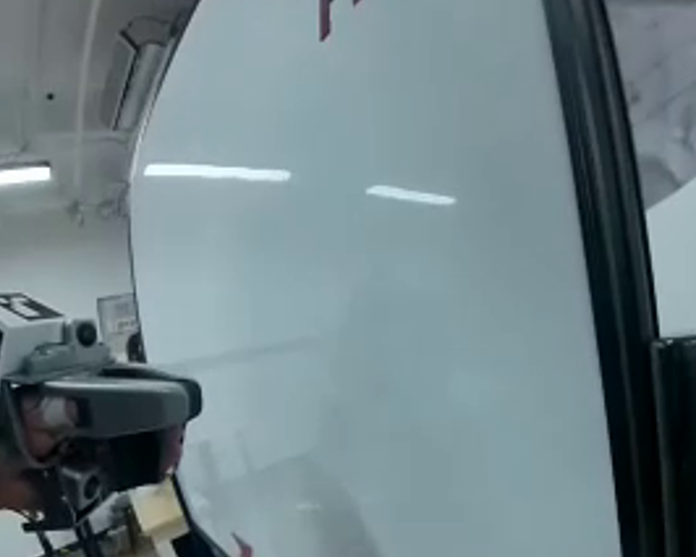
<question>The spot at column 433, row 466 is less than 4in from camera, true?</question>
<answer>no</answer>
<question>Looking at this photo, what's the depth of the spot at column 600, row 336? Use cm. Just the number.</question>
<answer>11.7</answer>
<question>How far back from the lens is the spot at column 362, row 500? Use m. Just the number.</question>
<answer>0.265</answer>
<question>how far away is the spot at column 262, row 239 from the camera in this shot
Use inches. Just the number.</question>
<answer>14.4</answer>
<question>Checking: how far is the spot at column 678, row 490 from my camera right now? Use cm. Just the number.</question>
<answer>7.8</answer>
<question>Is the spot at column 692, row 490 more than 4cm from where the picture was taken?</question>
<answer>yes</answer>
